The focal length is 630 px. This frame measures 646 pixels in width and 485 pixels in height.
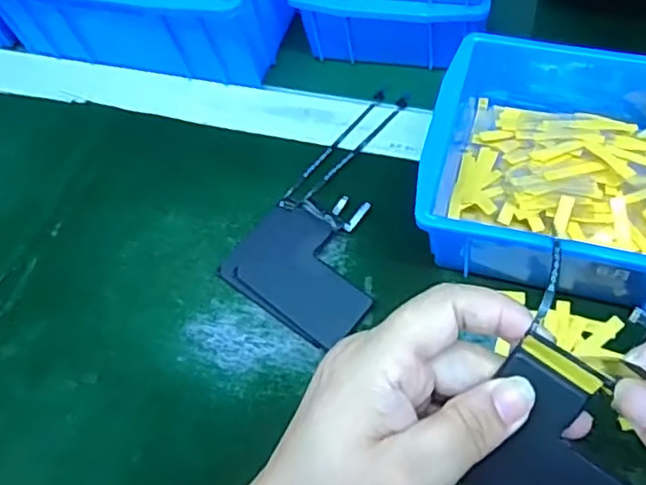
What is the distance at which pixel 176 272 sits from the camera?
0.387 meters

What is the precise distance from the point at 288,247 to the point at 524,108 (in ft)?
0.574

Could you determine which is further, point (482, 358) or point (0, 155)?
point (0, 155)

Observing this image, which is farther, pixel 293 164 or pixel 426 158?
pixel 293 164

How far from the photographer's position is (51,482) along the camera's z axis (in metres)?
0.341

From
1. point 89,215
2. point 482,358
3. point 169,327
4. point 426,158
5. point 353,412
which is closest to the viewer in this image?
point 353,412

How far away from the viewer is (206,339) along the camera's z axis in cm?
36.5

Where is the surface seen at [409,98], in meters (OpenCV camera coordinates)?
(0.060, -0.100, 0.428)

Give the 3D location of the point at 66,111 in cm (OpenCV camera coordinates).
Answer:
(-17.8, -9.3, 46.1)

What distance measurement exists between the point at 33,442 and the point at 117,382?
4.5cm

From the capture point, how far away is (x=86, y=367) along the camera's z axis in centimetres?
36.8

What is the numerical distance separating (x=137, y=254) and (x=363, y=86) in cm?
18.5

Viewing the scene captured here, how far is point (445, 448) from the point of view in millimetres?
204

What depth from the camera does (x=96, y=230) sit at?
1.340 ft

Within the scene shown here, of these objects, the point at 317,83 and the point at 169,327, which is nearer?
the point at 169,327

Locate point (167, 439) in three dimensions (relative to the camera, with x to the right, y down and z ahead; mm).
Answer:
(-76, 96, 344)

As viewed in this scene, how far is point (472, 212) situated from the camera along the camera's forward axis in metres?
0.356

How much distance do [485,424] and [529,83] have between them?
0.831ft

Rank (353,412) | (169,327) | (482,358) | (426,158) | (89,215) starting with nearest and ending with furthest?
(353,412) < (482,358) < (426,158) < (169,327) < (89,215)

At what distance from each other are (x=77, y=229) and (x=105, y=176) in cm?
4.0

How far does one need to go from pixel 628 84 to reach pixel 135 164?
1.045 ft

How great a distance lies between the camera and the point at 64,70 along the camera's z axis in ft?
1.615

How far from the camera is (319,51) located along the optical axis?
1.462 feet
